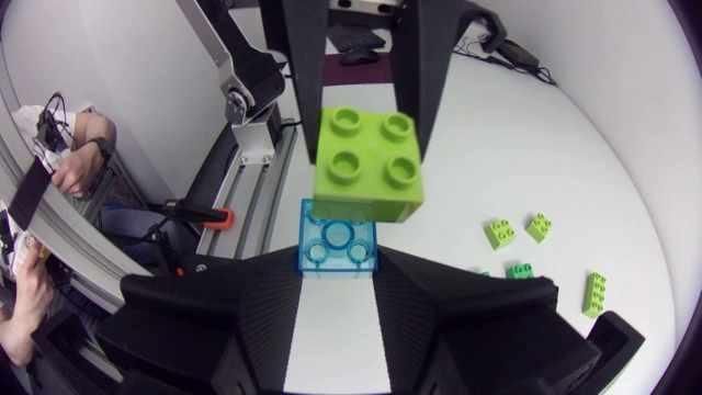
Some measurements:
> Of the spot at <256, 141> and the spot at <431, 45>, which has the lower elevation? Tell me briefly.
It's the spot at <256, 141>.
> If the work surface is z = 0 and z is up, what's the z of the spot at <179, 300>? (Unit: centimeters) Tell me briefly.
It's 24.0 cm up.
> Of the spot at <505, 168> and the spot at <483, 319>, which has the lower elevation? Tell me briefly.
The spot at <505, 168> is lower.
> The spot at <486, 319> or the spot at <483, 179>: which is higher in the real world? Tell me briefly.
It's the spot at <486, 319>.
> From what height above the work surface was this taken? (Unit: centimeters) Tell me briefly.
The camera is at 27.8 cm.
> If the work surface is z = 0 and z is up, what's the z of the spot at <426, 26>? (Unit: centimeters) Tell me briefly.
Its height is 25.8 cm.
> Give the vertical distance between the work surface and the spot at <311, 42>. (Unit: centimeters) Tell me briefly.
Its height is 25.5 cm.
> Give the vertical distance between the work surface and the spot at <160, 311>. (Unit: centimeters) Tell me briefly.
It's 23.8 cm up.
